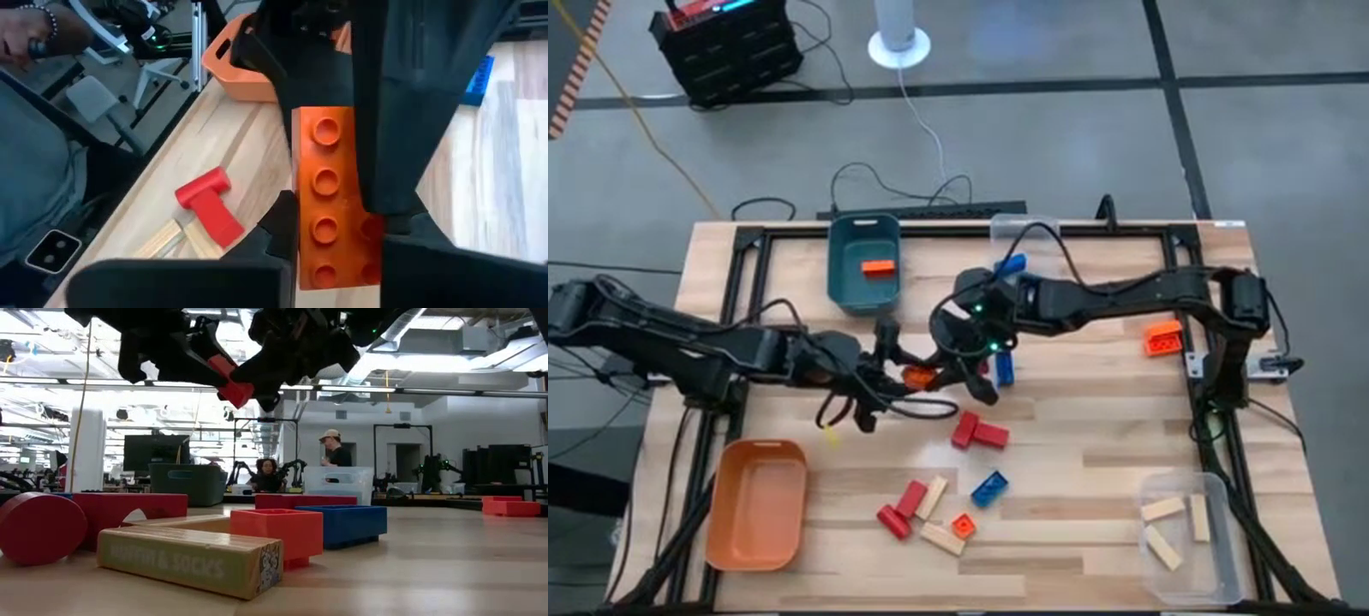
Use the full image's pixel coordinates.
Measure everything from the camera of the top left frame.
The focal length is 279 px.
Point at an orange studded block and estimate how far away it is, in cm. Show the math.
Location: (333, 205)
Edges: (333, 106), (342, 286)
Size in pixels = √((342 − 333)² + (286 − 106)²) = 180 px
Actual size ≈ 6.0 cm
Depth = focal length × actual size / size in pixels = 279 × 6.0 / 180 = 9.3 cm
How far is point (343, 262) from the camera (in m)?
0.092
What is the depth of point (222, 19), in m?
0.510
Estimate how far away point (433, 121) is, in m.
0.072
